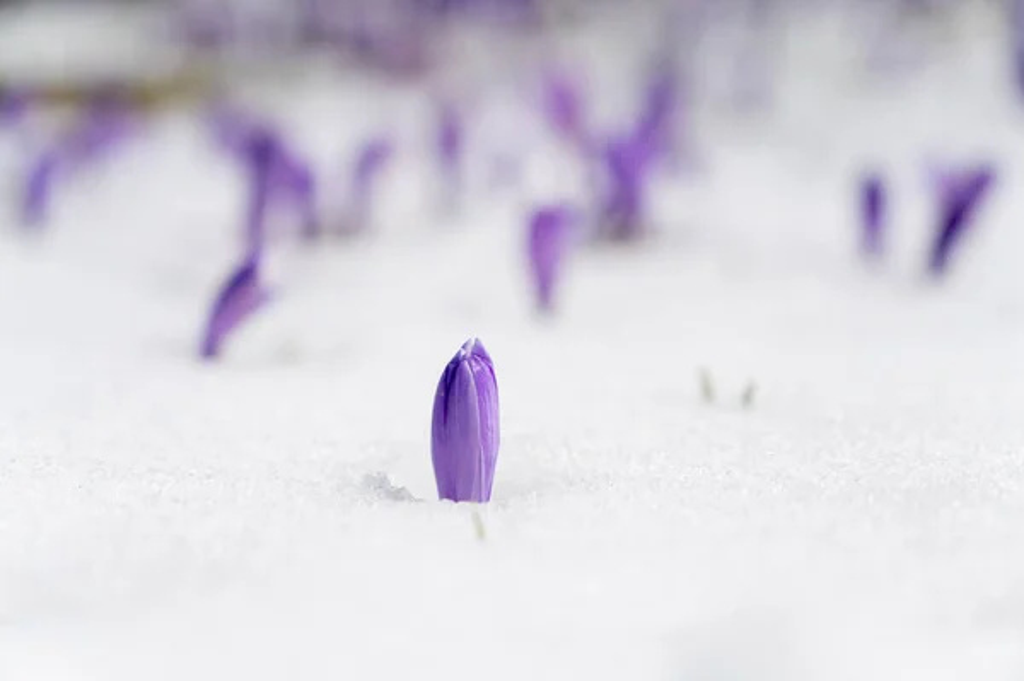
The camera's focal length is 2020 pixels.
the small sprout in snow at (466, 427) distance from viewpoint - 45 cm.
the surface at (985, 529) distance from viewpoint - 42 cm.
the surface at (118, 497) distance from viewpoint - 45 cm.
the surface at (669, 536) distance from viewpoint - 42 cm.
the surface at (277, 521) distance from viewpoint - 43 cm.
